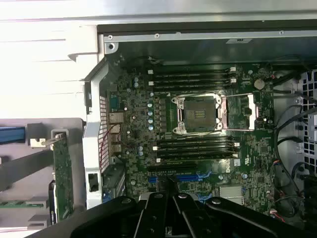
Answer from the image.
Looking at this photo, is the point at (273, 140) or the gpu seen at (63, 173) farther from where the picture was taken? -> The point at (273, 140).
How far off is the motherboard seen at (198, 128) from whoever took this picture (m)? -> Approximately 0.359 metres.
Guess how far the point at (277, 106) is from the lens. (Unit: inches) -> Approximately 14.7 inches.
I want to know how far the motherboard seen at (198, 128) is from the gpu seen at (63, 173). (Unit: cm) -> Approximately 24.4 centimetres.
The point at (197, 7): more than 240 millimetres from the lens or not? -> Yes.
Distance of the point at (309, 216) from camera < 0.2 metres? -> No.
